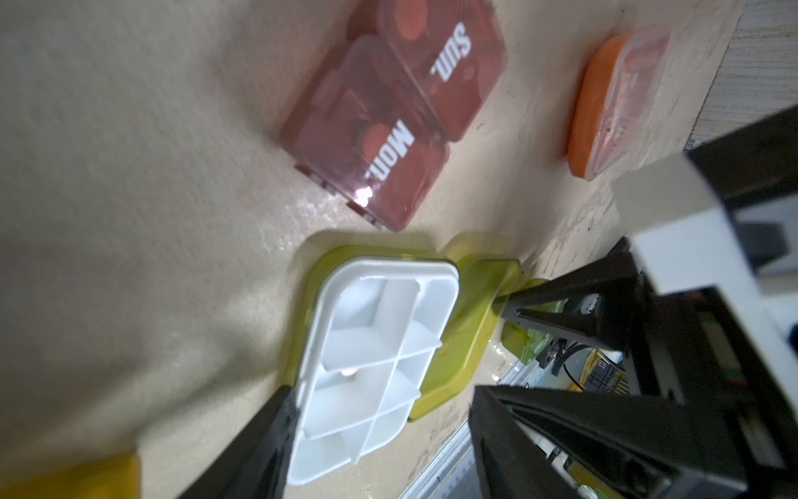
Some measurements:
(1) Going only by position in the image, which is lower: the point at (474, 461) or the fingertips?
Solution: the point at (474, 461)
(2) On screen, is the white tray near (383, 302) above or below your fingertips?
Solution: above
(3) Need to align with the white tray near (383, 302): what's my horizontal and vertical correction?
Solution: left by 0.001 meters; up by 0.019 meters
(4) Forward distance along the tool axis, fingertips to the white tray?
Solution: 0.025 meters
